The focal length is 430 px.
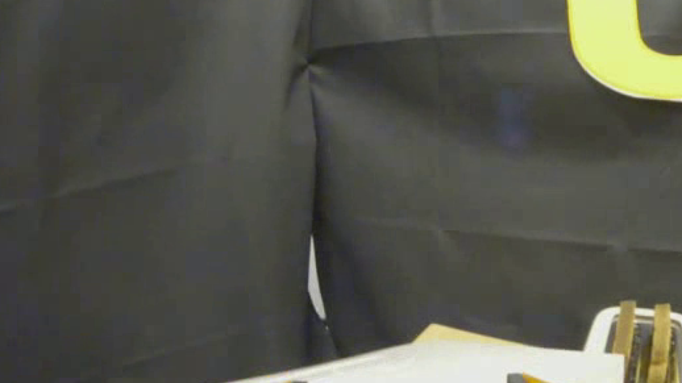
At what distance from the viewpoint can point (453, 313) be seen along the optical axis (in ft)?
2.624

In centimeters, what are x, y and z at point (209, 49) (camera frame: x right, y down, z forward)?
(-26.2, -31.2, 75.0)

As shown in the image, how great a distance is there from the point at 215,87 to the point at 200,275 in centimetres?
42.0

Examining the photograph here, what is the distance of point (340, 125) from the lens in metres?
0.866

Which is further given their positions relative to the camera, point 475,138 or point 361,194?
point 361,194

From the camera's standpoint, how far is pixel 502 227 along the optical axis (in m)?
0.694

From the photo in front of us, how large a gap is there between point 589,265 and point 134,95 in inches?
34.02

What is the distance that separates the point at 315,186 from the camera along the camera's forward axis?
0.947 m

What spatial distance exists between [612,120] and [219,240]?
2.495 feet

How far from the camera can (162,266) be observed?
2.449 ft

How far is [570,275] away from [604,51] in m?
0.437

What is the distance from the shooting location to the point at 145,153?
70.4 cm

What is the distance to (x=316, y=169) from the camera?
938mm

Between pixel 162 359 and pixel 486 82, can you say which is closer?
pixel 486 82

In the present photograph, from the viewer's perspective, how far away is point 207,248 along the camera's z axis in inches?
31.84

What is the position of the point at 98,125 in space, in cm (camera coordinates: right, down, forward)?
(-42.6, -13.1, 63.5)

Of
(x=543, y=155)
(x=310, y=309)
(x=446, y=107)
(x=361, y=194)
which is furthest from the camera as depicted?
(x=310, y=309)
